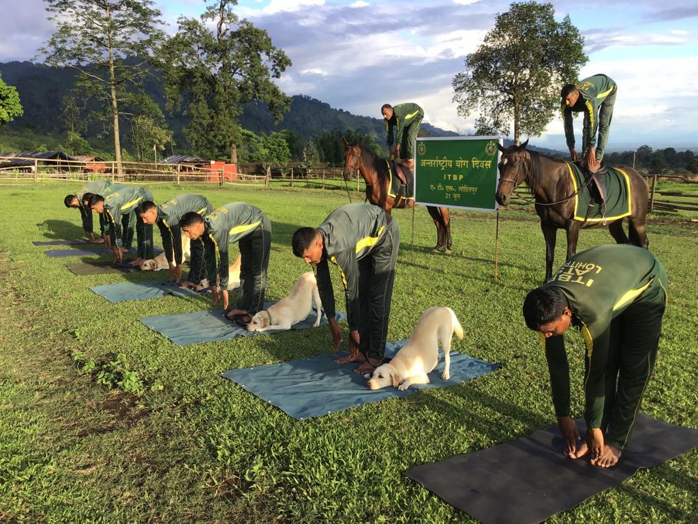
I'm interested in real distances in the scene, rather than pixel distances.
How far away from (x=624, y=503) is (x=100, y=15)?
5055cm

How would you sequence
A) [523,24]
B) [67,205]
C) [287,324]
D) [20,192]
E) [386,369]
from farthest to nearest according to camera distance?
[523,24]
[20,192]
[67,205]
[287,324]
[386,369]

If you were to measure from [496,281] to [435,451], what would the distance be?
21.0 feet

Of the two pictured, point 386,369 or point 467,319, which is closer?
point 386,369

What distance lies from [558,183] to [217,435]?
737 centimetres

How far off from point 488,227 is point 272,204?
12.4m

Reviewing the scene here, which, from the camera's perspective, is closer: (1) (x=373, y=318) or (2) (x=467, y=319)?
(1) (x=373, y=318)

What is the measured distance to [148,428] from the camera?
4.64m

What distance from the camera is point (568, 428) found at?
13.1 ft

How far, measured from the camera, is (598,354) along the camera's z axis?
3543mm

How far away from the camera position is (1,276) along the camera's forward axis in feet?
34.3

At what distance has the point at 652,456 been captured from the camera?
4.10 metres

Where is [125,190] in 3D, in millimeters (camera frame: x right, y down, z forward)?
(-5231, -1680, 11891)

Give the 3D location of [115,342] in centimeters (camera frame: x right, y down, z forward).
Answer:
(-316, 108, 689)

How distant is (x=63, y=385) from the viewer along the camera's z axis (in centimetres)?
555

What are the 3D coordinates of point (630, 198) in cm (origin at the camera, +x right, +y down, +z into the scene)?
(540, -122, 978)

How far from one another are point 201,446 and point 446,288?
6332 millimetres

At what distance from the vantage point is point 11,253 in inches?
505

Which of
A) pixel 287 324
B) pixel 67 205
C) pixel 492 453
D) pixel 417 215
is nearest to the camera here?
pixel 492 453

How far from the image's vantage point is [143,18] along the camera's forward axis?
44.1m

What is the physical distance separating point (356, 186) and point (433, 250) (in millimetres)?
24258

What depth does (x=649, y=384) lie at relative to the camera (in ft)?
18.1

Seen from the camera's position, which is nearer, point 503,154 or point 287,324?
point 287,324
